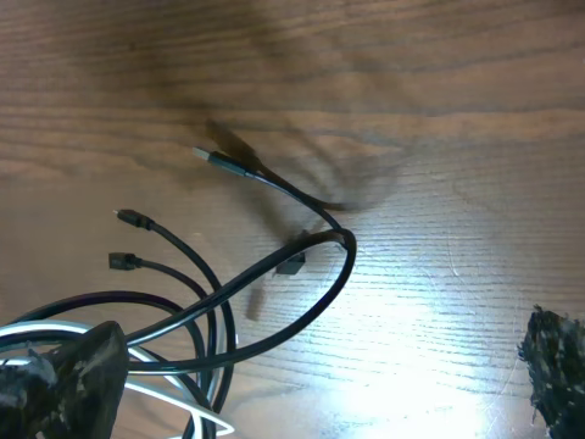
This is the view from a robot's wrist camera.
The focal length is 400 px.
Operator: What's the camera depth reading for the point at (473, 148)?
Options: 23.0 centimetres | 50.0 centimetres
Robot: 23.0 centimetres
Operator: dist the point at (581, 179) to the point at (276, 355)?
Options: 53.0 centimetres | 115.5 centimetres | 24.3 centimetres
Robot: 24.3 centimetres
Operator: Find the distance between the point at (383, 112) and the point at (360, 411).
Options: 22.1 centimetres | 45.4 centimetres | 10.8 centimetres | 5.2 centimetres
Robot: 22.1 centimetres
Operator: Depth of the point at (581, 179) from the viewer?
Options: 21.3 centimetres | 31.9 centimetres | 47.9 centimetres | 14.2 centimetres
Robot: 21.3 centimetres
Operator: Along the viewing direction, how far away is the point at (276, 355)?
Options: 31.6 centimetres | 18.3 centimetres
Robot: 31.6 centimetres
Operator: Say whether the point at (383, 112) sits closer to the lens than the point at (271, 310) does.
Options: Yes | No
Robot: Yes
